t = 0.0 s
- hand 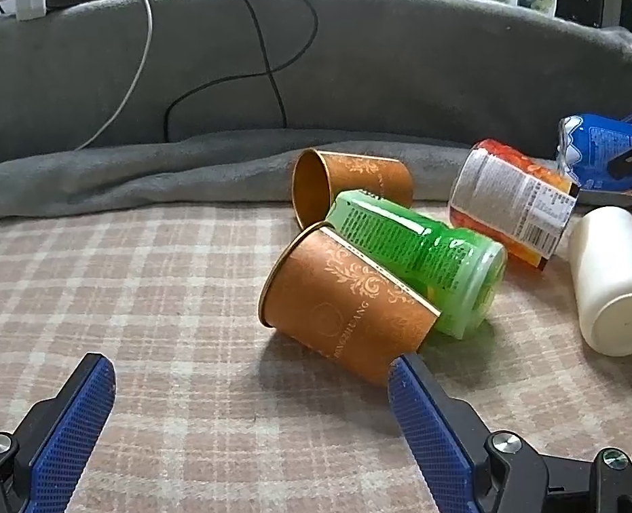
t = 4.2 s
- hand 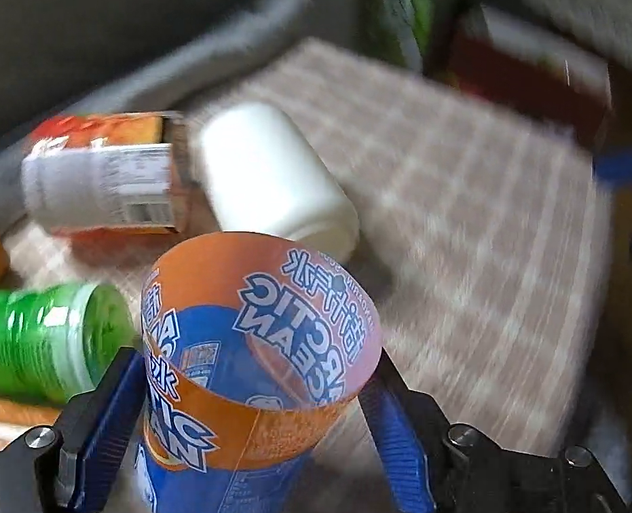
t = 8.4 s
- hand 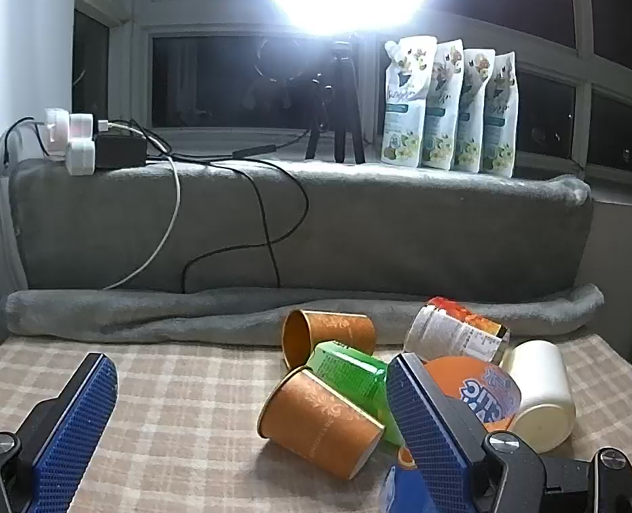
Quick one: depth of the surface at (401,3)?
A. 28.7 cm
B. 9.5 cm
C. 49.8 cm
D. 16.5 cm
C.
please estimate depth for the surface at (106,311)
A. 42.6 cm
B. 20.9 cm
A.
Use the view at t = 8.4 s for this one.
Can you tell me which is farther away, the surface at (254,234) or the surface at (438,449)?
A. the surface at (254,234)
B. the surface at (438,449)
A.
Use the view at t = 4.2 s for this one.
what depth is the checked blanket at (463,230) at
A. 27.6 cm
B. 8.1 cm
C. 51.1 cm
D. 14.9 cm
A.
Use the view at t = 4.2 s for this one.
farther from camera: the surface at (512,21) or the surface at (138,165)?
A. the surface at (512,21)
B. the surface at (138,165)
A.
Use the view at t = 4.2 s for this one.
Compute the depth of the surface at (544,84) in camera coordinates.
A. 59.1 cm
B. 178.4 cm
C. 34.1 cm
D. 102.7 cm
A.
